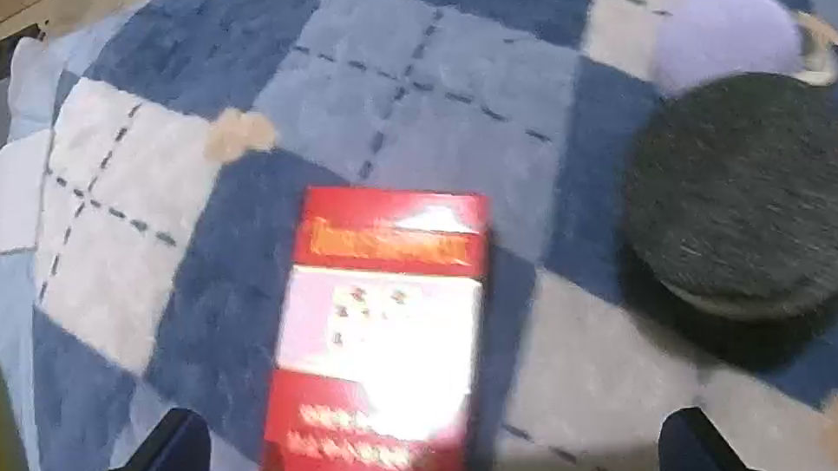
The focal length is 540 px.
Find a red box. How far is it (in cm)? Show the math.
Pixel: (382, 305)
Endpoints: (280, 329), (475, 353)
Apparent size = √((475 − 280)² + (353 − 329)²) = 196 px
True size ≈ 5.1 cm
Distance = focal length × true size / apparent size = 540 × 5.1 / 196 = 14.1 cm
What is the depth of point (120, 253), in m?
0.172
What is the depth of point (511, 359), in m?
0.151
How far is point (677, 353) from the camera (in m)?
0.147
